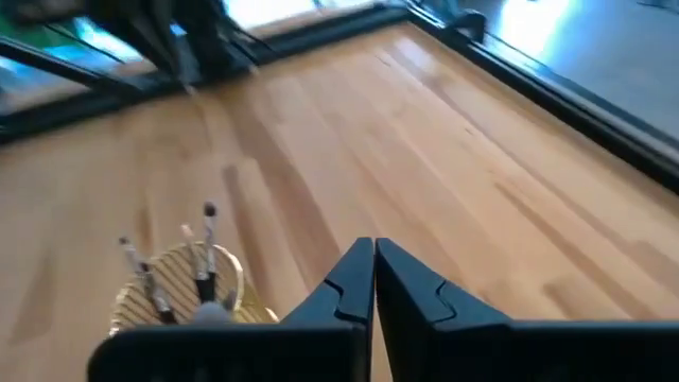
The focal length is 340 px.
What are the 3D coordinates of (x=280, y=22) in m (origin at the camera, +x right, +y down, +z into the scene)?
(-0.130, -0.329, 0.664)

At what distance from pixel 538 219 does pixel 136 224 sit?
16.74 inches

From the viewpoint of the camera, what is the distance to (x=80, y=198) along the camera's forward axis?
1.369 ft

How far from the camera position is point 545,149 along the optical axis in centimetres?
39.6

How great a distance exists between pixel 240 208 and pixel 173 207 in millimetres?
82

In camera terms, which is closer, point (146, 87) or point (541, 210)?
point (541, 210)

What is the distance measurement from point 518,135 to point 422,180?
0.140m

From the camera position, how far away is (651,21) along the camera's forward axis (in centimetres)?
226.4

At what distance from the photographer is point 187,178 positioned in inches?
16.68

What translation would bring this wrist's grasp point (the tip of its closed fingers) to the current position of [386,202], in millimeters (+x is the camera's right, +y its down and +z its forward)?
(31, -8, 259)

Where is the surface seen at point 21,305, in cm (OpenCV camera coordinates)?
(-31.3, 10.8, 32.8)

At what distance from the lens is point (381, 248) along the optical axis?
0.096 meters

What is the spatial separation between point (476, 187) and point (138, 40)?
0.365 meters

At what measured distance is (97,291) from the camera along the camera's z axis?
12.99 inches

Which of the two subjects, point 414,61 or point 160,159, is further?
point 414,61

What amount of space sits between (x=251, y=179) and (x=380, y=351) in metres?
0.243

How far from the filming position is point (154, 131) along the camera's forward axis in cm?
49.7

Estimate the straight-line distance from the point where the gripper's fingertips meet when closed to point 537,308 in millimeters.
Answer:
235

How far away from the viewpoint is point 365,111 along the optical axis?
0.477 metres

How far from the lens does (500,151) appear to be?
0.401 metres

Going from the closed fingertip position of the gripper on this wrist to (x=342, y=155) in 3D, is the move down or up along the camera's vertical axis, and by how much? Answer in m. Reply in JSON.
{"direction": "up", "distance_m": 0.064}

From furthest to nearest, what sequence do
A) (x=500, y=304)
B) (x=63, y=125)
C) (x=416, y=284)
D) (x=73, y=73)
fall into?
(x=63, y=125)
(x=73, y=73)
(x=500, y=304)
(x=416, y=284)

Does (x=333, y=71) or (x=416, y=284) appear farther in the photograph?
(x=333, y=71)

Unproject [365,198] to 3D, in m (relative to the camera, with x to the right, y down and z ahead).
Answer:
(0.020, 0.007, 0.374)

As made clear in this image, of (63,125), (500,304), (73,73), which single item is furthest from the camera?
(63,125)

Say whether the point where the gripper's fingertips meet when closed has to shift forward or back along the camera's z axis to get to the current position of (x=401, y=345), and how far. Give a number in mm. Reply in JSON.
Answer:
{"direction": "back", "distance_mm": 33}

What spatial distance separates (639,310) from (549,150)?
7.44 inches
